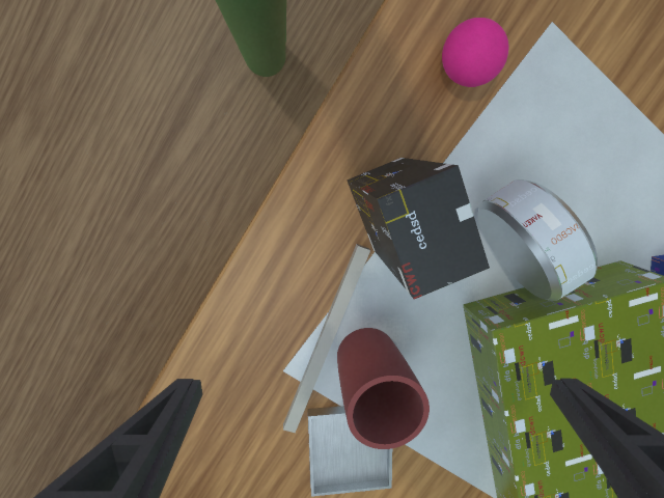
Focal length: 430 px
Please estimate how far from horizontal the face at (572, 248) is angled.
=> 5°
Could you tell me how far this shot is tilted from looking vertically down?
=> 15°
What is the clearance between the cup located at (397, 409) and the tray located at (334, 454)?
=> 2 centimetres
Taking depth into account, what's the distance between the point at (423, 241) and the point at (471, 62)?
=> 13 centimetres
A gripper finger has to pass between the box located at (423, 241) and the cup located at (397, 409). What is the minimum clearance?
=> 6 centimetres
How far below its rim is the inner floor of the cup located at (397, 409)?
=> 7 centimetres
